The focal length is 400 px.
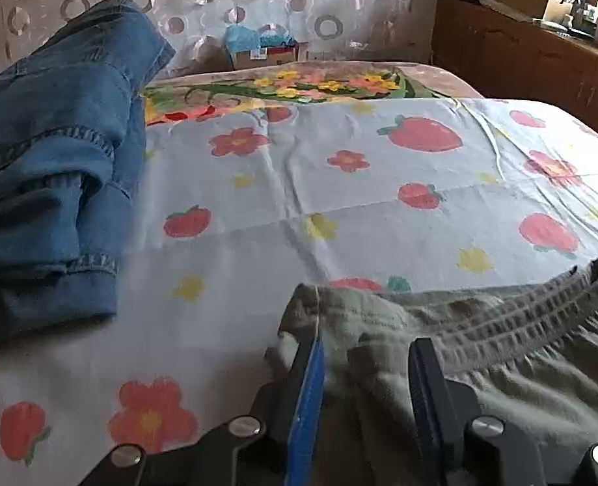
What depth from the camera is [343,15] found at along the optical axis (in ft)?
5.942

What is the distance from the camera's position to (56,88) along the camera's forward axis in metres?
0.217

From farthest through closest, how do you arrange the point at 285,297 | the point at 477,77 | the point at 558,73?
the point at 477,77 > the point at 558,73 > the point at 285,297

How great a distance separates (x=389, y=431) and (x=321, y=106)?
1.155ft

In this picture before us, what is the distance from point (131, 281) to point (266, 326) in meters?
0.091

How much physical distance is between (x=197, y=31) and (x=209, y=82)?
74.2 cm

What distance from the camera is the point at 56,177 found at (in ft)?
0.618

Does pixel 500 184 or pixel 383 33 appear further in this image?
pixel 383 33

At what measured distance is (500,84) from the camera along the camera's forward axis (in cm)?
161.2

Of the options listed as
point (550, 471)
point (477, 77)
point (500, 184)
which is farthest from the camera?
point (477, 77)

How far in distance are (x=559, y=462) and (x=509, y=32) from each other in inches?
75.87

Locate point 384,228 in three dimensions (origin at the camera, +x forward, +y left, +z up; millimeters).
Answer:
(260, -56, 10)

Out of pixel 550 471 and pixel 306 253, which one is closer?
pixel 550 471

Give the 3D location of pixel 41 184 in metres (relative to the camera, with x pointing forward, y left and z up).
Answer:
(0.184, 0.142, 0.031)

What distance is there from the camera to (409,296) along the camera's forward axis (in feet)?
0.702

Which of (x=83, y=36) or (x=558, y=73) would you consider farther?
(x=558, y=73)

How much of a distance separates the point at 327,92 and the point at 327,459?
1.148 meters

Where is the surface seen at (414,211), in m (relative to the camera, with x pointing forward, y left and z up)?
(0.273, -0.081, 0.022)

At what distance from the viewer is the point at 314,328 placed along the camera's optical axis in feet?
0.580

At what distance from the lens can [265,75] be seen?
1.268m

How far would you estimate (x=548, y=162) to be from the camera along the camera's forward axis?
1.102ft

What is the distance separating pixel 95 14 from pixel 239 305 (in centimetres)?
28.9

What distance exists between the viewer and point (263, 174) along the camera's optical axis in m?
0.312
